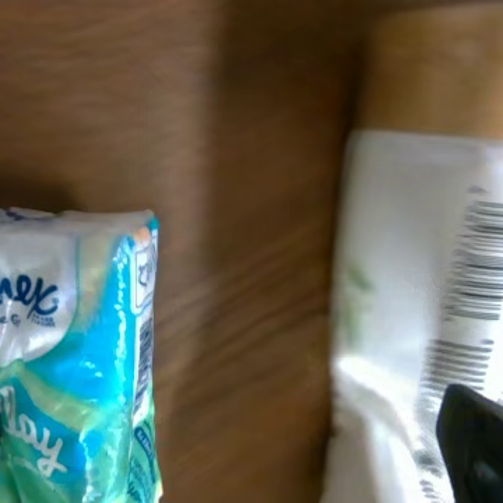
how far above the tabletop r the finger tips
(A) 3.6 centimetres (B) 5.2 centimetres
A
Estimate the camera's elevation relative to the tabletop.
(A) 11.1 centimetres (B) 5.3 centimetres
A
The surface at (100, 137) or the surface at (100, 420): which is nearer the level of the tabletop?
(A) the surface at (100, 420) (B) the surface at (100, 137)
B
